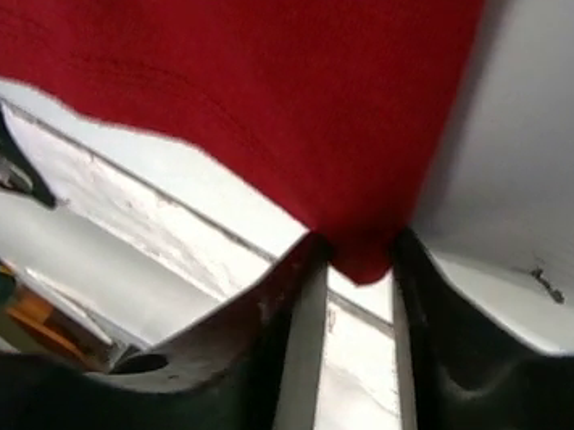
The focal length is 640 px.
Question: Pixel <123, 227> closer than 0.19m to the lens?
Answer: no

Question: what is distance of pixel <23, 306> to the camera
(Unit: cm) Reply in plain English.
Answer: The z-distance from the camera to pixel <23, 306> is 210.7cm.

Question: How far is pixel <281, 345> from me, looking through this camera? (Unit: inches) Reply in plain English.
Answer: Relative to the camera, pixel <281, 345> sits at a depth of 3.5in.

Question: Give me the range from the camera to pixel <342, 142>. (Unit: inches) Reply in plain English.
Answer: Pixel <342, 142> has a depth from the camera of 4.6in.

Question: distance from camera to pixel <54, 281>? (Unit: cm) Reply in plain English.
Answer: The depth of pixel <54, 281> is 74.2cm.

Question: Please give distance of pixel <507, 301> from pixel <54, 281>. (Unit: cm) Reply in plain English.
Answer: Going straight from pixel <507, 301> to pixel <54, 281> covers 67.0cm.

